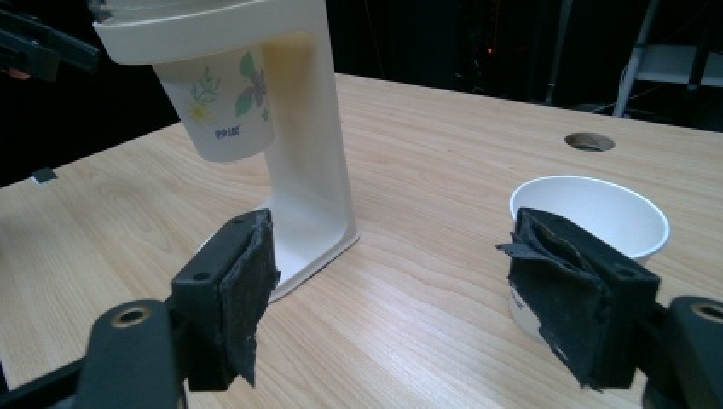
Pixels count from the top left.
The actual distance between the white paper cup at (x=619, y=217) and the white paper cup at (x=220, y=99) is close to 24.0 cm.
